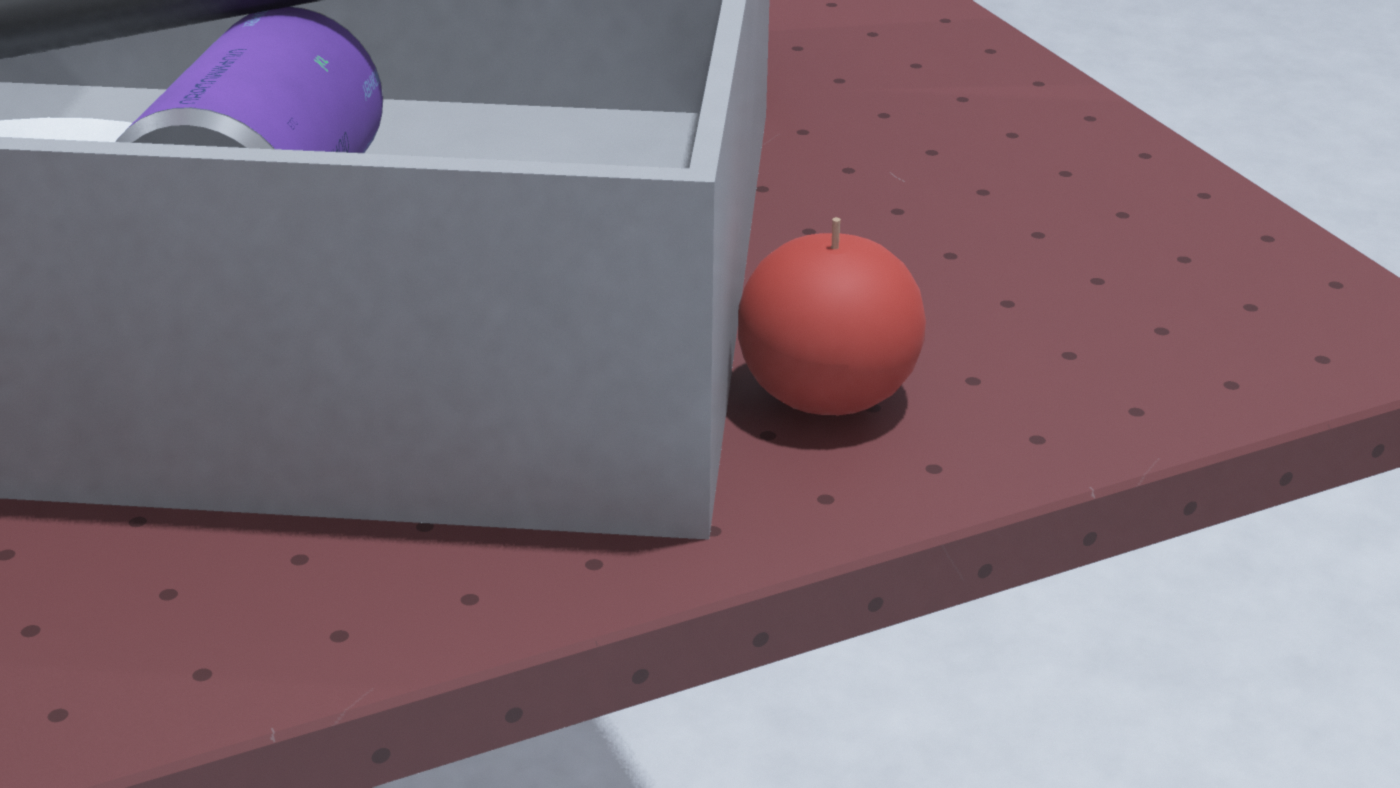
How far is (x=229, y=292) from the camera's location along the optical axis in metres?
0.585

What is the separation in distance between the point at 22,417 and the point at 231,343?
0.242 feet

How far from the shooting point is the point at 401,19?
852 millimetres

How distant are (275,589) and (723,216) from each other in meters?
0.170

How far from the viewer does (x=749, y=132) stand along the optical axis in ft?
2.406

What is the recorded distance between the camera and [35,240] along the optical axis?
22.89 inches

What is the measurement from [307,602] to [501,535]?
6.2cm

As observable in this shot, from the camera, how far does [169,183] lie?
0.568 m

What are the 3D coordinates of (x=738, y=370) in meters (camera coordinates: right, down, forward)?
(0.013, -0.008, 0.699)

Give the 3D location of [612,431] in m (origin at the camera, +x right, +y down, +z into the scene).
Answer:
(-0.026, 0.011, 0.600)

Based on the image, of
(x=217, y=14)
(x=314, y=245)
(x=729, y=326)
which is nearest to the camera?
(x=314, y=245)

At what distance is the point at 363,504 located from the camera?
2.042 ft

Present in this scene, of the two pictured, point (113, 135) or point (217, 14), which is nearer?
point (217, 14)

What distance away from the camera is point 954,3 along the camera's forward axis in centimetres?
97.6

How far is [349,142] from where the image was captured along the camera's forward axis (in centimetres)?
71.2

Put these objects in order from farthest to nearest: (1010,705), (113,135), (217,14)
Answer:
(1010,705) → (113,135) → (217,14)

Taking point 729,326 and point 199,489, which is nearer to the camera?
point 199,489

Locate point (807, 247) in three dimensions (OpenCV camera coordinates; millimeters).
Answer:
(34, -47, 657)

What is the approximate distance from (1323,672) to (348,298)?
1.312 meters

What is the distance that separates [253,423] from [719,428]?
0.142m

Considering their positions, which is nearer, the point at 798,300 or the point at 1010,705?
the point at 798,300

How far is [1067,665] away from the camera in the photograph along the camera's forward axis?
171.5 cm

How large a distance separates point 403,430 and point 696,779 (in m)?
1.035
